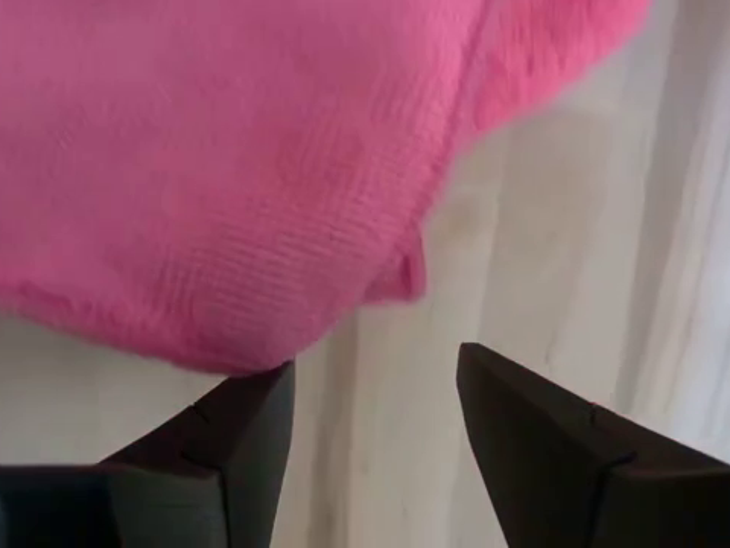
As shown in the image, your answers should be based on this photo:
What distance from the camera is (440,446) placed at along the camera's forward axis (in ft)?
0.542

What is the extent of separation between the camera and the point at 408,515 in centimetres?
16.5

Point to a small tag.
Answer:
(411, 277)

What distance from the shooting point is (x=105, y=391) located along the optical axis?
10.8cm

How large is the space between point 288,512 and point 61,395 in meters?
0.072

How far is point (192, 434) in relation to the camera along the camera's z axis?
0.064m

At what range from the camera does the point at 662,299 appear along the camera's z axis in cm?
20.8

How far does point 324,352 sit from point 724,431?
9.69 inches

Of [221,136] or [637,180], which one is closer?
[221,136]

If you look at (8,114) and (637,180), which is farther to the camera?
(637,180)

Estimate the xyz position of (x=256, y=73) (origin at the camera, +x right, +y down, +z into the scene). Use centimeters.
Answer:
(-1.9, -3.6, 8.7)

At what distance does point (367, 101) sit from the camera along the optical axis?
0.287ft

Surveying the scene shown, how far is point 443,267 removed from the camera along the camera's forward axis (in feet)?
0.485

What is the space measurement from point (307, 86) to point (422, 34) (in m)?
0.023

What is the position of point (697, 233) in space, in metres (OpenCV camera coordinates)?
(0.137, -0.017, 0.209)

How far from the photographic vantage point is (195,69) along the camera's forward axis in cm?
8.5

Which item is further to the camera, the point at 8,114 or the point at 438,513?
the point at 438,513

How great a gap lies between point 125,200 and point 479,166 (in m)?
0.100
